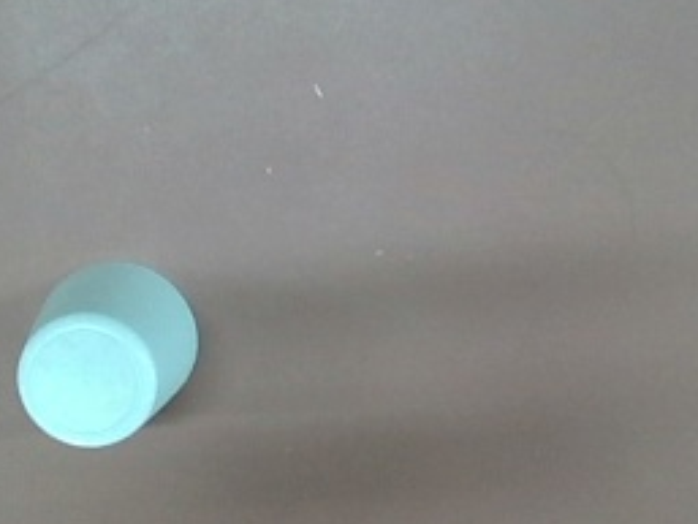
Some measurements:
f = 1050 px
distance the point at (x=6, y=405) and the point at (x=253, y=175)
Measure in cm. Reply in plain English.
The distance is about 16.5 cm.
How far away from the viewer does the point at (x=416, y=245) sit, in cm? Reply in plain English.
Close to 50.2 cm.
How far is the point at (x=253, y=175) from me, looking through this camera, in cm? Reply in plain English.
About 49.3 cm from the camera.
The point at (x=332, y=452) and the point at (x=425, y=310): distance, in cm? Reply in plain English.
Roughly 8.4 cm.
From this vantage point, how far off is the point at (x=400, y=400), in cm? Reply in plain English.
That's 51.2 cm.
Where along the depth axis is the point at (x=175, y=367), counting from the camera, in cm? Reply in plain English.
Close to 46.2 cm.
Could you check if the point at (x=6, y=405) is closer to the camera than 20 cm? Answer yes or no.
no
